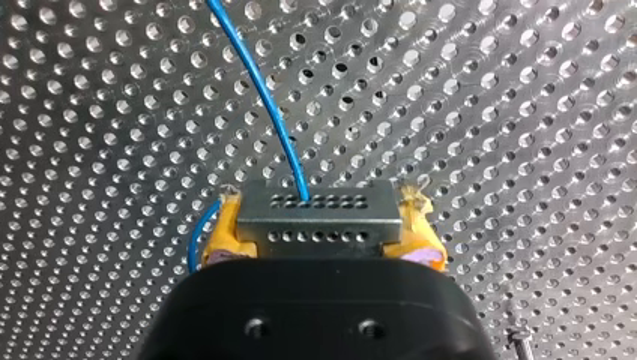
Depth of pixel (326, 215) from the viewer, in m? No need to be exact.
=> Around 0.13 m.
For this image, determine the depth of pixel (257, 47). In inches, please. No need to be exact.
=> Around 10 in.
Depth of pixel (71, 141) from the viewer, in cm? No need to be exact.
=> Around 30 cm.
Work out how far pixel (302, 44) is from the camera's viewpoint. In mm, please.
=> Around 255 mm.
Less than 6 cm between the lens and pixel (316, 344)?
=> No.
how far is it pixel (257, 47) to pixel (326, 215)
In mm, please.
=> Around 161 mm.
